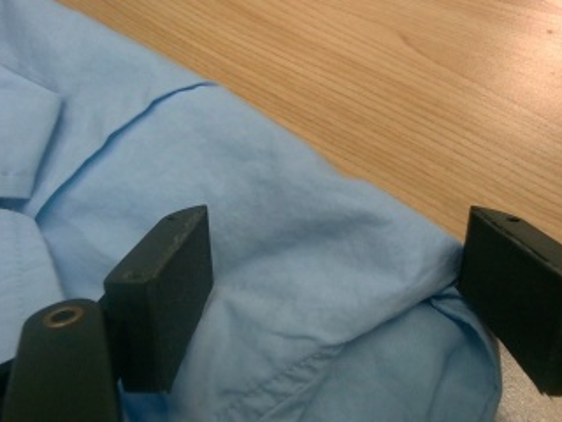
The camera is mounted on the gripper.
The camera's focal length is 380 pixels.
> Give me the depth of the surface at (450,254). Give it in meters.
0.088
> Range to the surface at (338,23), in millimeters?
159
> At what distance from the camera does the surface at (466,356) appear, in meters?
0.081
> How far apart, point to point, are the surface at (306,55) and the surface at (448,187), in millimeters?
76
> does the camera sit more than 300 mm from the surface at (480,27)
Nope.
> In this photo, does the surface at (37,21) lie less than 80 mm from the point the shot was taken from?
Nope.
